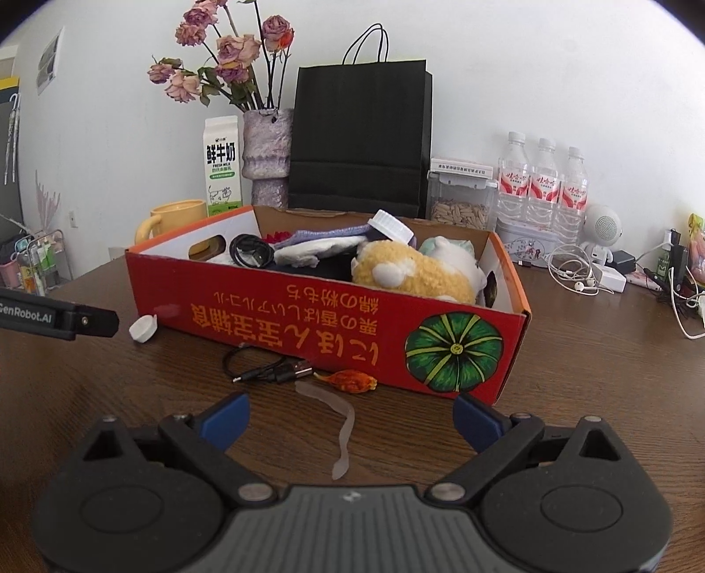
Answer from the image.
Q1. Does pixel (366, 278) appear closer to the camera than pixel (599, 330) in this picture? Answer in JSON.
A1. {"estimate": true}

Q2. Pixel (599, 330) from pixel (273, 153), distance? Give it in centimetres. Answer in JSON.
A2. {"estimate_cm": 61.9}

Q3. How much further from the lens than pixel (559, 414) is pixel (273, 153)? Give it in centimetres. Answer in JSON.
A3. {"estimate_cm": 37.7}

